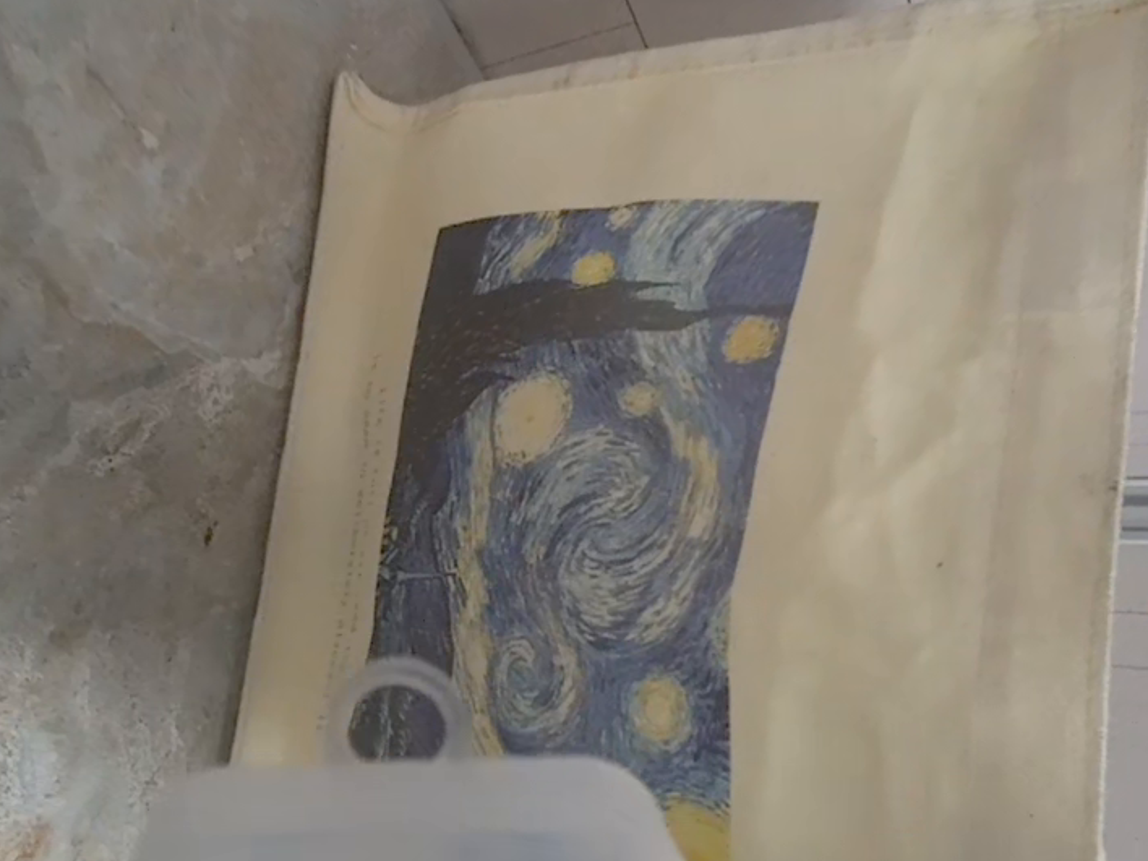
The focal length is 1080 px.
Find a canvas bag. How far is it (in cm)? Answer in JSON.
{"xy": [712, 412], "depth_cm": 31.4}
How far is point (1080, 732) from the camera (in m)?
0.24
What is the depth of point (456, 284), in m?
0.39
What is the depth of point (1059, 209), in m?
0.28
